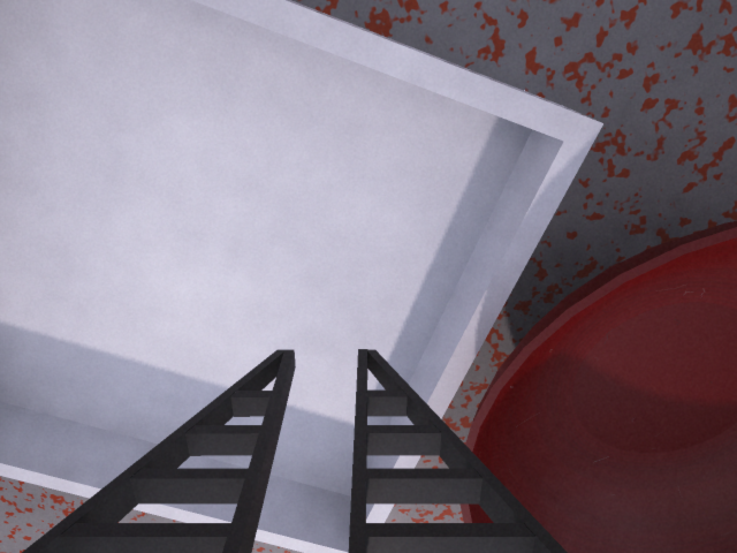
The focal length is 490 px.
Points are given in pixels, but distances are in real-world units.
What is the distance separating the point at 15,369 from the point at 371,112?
0.193 m

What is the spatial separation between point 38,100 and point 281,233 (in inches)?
3.62

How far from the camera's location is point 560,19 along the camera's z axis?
0.501 ft

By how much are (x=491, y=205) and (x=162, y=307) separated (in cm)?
13.6

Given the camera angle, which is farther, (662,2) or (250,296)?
(250,296)

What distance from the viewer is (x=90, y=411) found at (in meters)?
0.229

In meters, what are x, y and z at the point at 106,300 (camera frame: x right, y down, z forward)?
(-0.107, 0.010, 0.201)

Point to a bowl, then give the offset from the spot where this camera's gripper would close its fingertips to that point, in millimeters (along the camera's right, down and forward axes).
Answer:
(627,407), offset (122, 39, 108)

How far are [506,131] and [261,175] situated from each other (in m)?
0.086

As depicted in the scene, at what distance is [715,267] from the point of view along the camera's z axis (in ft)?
0.584

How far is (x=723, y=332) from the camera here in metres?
0.196

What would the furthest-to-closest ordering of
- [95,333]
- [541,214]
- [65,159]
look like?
1. [95,333]
2. [65,159]
3. [541,214]

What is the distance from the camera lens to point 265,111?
6.52 inches

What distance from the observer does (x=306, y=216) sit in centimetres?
18.2

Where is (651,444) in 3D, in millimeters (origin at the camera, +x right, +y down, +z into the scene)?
(129, 76, 224)

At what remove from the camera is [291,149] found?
17.1 centimetres

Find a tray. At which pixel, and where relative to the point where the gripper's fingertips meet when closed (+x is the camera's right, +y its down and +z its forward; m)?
(248,234), offset (-0.036, -0.034, 0.079)

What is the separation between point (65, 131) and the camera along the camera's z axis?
171mm

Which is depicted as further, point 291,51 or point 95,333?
point 95,333
